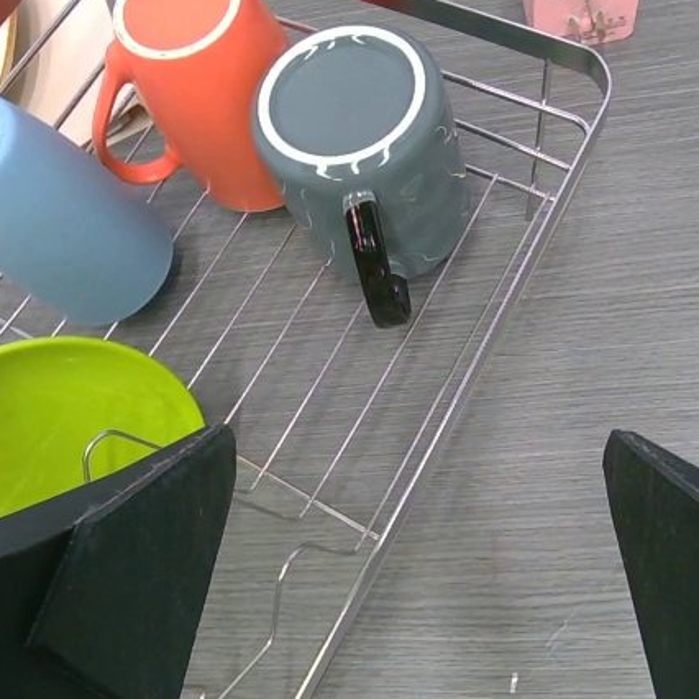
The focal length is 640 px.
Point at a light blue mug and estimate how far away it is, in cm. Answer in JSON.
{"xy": [41, 205], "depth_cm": 27.0}
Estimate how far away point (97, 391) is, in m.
0.265
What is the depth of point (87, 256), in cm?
29.9
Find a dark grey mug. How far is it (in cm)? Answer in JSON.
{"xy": [361, 141], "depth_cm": 25.2}
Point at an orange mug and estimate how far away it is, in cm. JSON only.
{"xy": [197, 84], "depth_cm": 27.2}
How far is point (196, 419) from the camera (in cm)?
30.0
